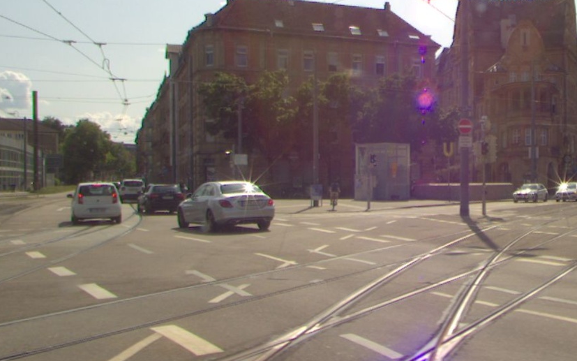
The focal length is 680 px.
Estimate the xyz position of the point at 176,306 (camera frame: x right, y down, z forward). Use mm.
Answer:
(-1281, 1446, 8559)

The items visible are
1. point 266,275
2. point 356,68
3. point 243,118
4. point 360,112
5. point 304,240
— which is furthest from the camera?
point 356,68

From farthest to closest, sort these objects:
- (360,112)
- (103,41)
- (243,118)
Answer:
(360,112) → (243,118) → (103,41)

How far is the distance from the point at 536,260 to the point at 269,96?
47.7 meters

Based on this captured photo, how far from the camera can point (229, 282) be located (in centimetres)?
1037

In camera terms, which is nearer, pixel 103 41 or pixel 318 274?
pixel 318 274

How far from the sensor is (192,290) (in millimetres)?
9808

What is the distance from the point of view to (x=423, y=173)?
72756mm

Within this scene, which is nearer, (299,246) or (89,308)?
(89,308)

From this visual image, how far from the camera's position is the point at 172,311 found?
8.33 m

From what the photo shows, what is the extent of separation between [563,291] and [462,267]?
3028mm

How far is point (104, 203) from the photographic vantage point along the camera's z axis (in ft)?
86.0

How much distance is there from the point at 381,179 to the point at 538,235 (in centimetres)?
3366

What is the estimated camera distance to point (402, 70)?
237 ft

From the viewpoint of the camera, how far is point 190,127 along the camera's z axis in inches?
3119

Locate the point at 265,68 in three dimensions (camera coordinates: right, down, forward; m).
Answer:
(-1.98, -10.58, 68.72)

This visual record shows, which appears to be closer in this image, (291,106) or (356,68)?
(291,106)

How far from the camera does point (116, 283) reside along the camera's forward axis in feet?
34.4

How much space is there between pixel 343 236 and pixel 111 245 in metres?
5.55

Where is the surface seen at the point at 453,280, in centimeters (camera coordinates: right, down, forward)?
(252, 147, 1023)

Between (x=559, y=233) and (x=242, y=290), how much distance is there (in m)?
11.8

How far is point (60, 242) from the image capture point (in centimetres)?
1775

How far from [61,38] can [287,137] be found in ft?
131
